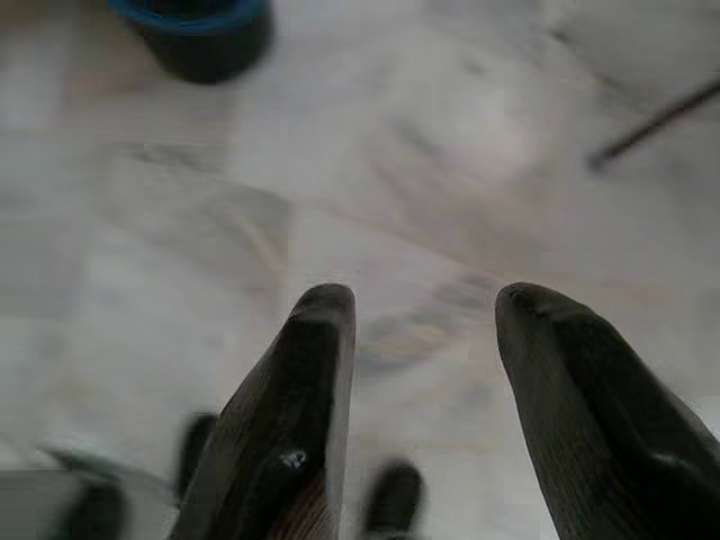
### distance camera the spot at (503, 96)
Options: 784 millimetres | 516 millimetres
784 millimetres

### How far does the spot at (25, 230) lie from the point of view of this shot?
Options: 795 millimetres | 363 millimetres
795 millimetres

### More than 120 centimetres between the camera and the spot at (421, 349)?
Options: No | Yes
No

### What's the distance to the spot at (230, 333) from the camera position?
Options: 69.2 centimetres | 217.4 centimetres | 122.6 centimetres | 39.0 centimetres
69.2 centimetres

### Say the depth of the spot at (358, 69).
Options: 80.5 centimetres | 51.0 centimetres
80.5 centimetres

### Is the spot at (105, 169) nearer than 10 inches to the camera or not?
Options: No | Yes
No

